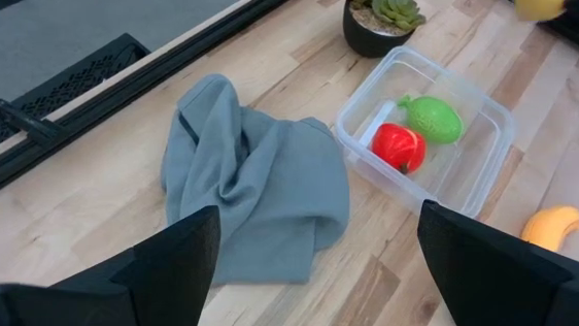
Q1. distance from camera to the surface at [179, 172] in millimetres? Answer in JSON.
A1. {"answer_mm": 327}

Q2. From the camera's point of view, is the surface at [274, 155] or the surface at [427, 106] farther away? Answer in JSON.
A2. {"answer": "surface at [427, 106]"}

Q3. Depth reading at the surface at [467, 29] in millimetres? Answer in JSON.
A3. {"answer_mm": 556}

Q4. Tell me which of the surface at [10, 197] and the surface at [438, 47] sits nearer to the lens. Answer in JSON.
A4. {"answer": "surface at [10, 197]"}

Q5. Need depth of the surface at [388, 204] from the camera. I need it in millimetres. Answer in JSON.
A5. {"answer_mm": 388}

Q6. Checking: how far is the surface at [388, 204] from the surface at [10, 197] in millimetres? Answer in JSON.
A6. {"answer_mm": 394}

